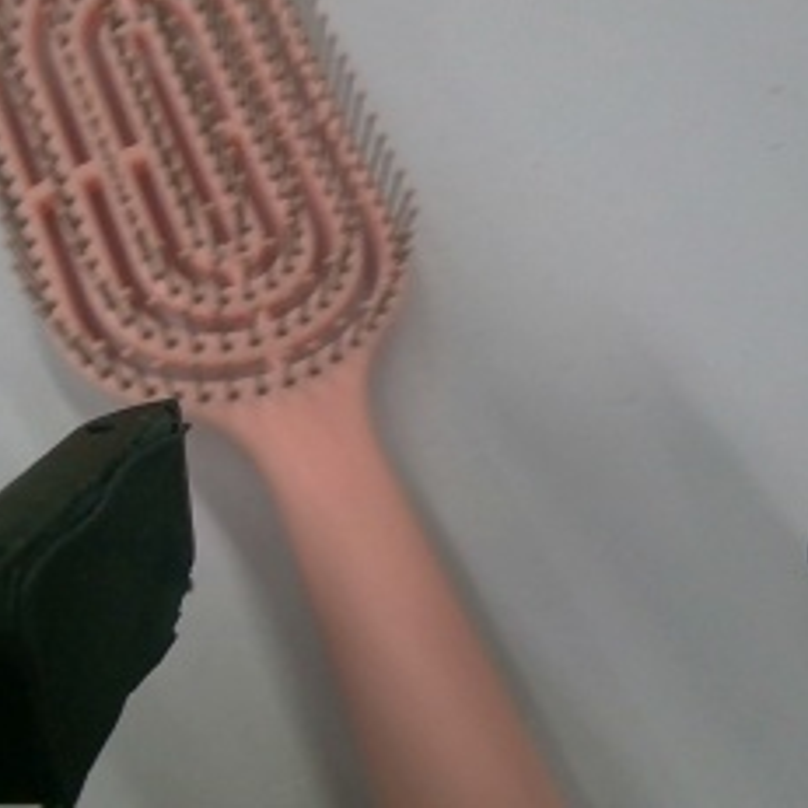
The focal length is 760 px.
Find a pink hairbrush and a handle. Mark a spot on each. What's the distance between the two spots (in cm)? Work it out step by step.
Pink hairbrush: pixel (208, 204), depth ≈ 15.7 cm
Handle: pixel (449, 753), depth ≈ 13.4 cm
Offset in the image plane ≈ 11.4 cm
Depth offset = 15.7 - 13.4 = 2.3 cm
Straight-line distance = √(offset in the image plane² + depth offset²) = √(11.4² + 2.3²) = 11.6 cm
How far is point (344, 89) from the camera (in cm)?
17.9
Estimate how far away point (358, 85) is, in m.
0.180
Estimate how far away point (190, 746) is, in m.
0.134
